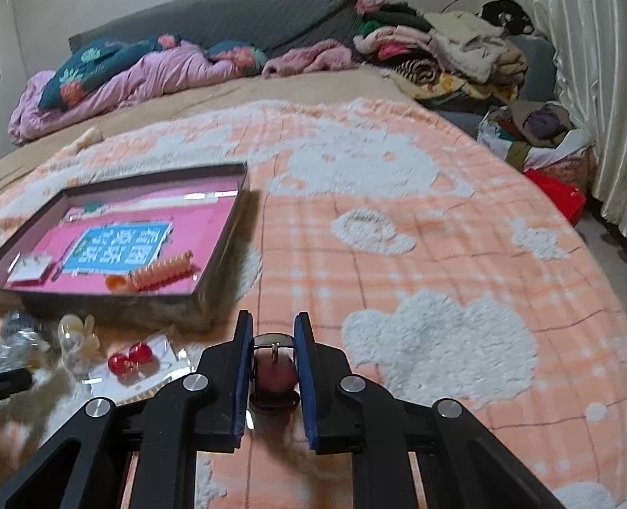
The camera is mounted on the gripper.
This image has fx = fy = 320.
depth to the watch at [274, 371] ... 9.8 centimetres
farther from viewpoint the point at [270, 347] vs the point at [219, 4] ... The point at [219, 4]
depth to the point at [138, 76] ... 119.1 centimetres
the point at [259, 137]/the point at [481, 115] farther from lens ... The point at [481, 115]
